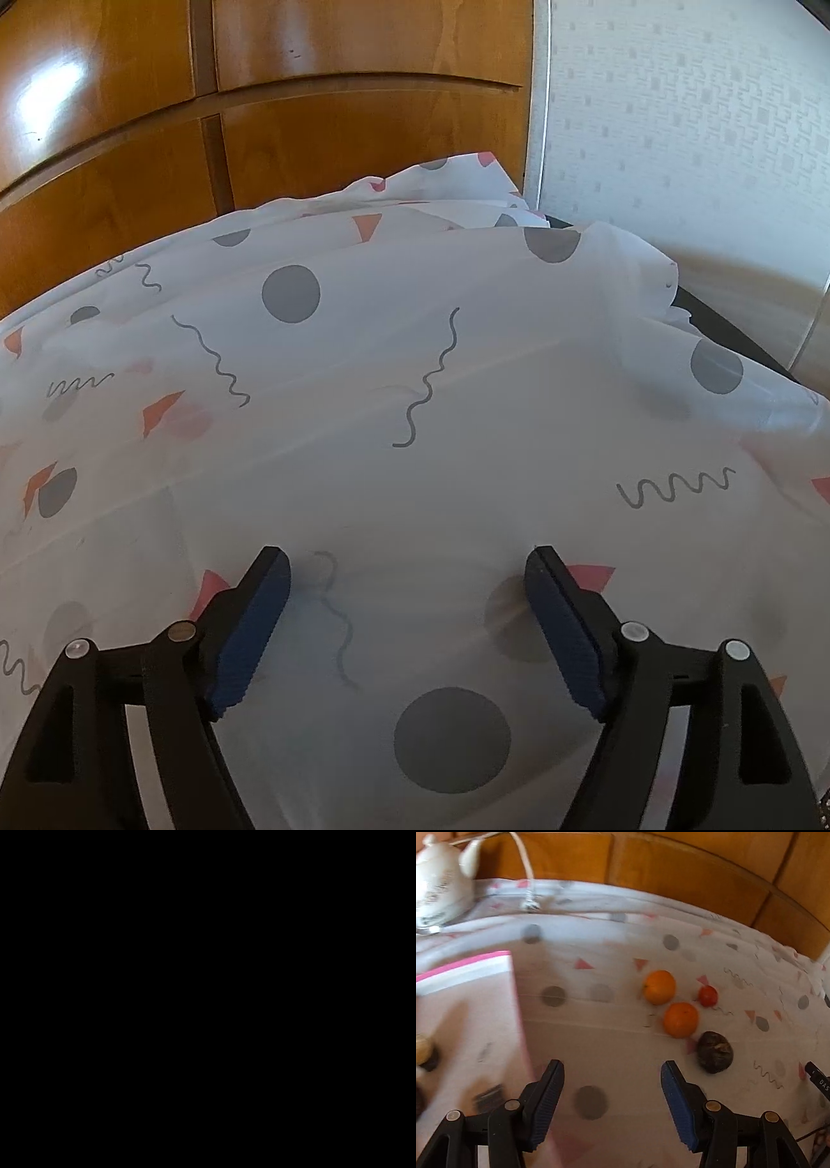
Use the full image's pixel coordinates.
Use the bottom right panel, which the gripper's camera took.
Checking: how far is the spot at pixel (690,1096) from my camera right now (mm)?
81 mm

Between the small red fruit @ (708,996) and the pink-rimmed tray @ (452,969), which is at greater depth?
The small red fruit

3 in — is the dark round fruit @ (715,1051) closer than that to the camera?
No

